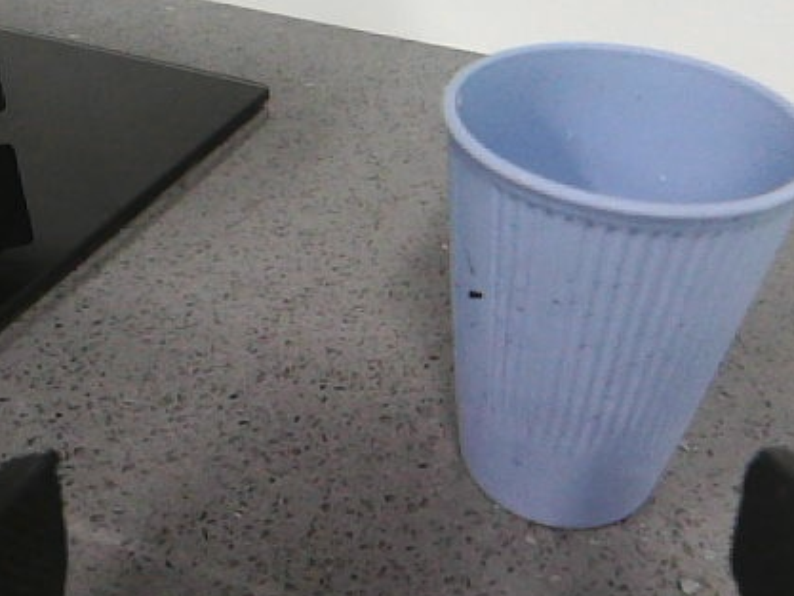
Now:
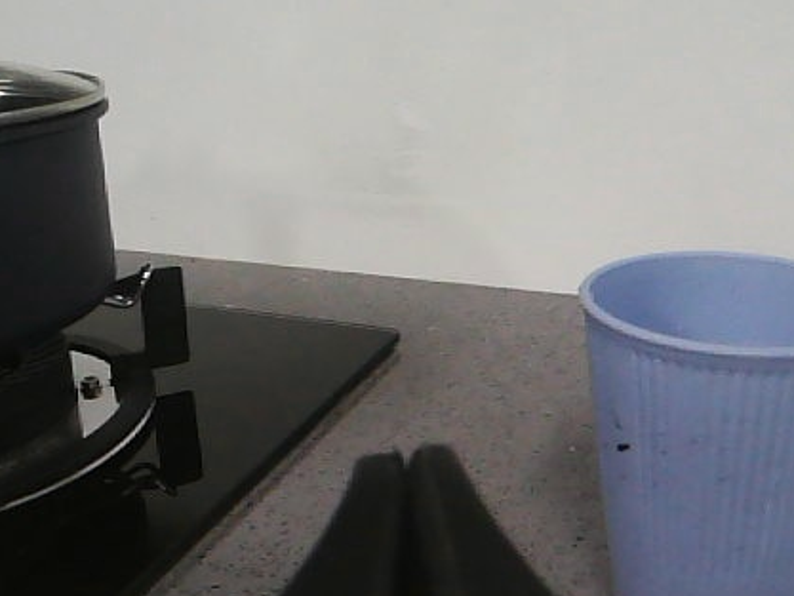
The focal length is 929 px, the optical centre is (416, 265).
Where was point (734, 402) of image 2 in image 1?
[609, 265]
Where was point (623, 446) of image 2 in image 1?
[476, 294]
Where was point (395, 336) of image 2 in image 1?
[263, 93]
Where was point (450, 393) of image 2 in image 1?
[318, 167]
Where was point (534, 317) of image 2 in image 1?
[428, 78]
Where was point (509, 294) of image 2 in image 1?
[405, 47]
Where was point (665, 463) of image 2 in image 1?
[521, 321]
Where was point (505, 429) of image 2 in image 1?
[374, 217]
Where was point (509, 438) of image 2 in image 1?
[376, 229]
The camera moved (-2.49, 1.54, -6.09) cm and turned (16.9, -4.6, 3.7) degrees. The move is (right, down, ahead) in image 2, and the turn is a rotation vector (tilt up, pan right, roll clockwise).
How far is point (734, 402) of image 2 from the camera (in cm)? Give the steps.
Match in image 1: (609, 265)
Lens distortion: small
Without the rotation = (609, 265) rotated by (-16.9, 4.6, -3.7) degrees = (708, 534)
Shift in y = 534 − 402 = 132 px
Pixels from centre = 534 − 265 = 269 px
Depth = (focal length × move down − pixels from centre × move ahead) / shift = (929 × 1.54 − 269 × (-6.09)) / 132 = (1430.66 − (-1638.21)) / 132 = 3068.87 / 132 = 23.2 cm
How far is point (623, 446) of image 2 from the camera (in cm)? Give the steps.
Match in image 1: (476, 294)
Lens distortion: small
Without the rotation = (476, 294) rotated by (-16.9, 4.6, -3.7) degrees = (568, 574)
Shift in y = 574 − 446 = 128 px
Pixels from centre = 574 − 265 = 309 px
Depth = (focal length × move down − pixels from centre × move ahead) / shift = (929 × 1.54 − 309 × (-6.09)) / 128 = (1430.66 − (-1881.81)) / 128 = 3312.47 / 128 = 25.9 cm
